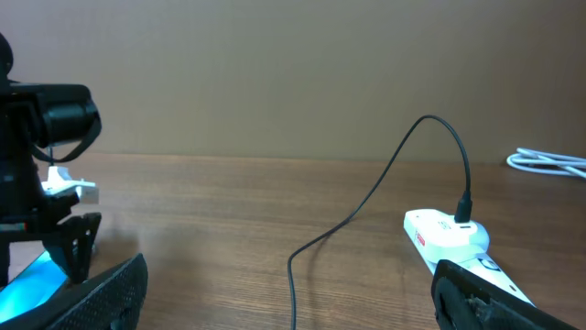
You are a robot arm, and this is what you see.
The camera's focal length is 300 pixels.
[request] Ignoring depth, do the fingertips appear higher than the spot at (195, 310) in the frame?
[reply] yes
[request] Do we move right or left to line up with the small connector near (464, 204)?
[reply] right
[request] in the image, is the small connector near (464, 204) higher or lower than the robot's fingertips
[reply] higher
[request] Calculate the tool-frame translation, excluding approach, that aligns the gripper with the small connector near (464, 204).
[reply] 0.194 metres right / 0.108 metres down
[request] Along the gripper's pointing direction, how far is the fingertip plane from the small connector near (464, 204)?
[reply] 0.211 metres
